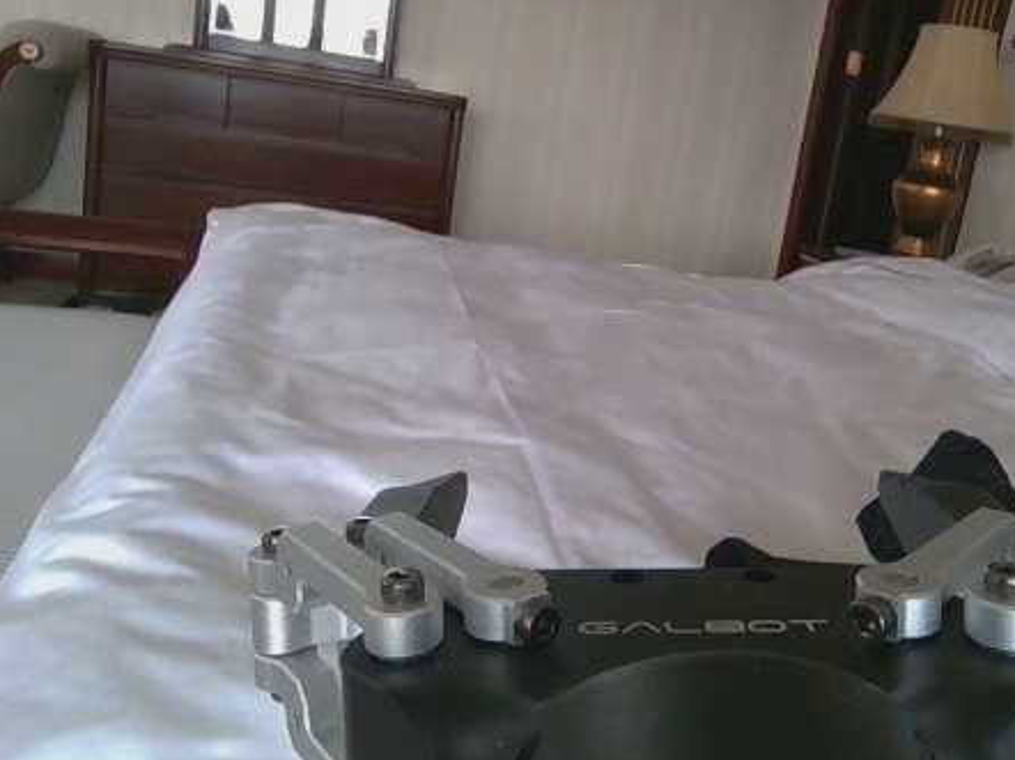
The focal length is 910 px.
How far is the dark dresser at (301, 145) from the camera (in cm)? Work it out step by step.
Real size ≈ 114.6 cm
Edges: (89, 129), (455, 158)
Size in the image = sqrt((455 - 89)^2 + (158 - 129)^2) = 367 px
Distance = focal length * real size / size in the image = 910 * 114.6 / 367 = 284.2 cm
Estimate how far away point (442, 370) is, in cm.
89.6
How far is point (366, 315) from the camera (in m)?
1.056
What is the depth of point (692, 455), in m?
0.795
